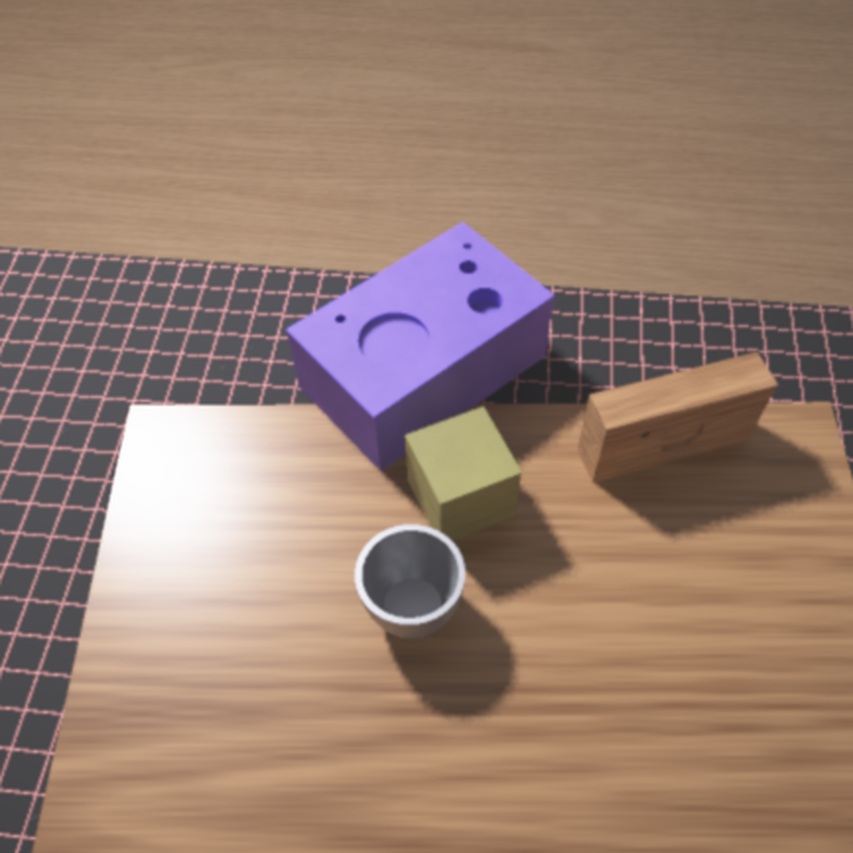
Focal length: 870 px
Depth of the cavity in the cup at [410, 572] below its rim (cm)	4
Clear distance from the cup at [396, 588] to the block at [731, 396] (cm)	10
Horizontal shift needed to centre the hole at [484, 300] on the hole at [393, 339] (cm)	6
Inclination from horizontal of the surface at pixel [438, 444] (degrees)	0
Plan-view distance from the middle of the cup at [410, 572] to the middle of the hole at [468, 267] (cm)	19
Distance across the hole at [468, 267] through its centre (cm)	1
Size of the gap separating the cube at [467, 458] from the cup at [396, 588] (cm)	1
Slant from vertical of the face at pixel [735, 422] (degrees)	0
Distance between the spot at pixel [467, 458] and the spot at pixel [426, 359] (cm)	6
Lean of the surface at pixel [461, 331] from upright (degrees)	90
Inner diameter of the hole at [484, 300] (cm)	2
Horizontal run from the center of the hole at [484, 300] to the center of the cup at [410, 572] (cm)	16
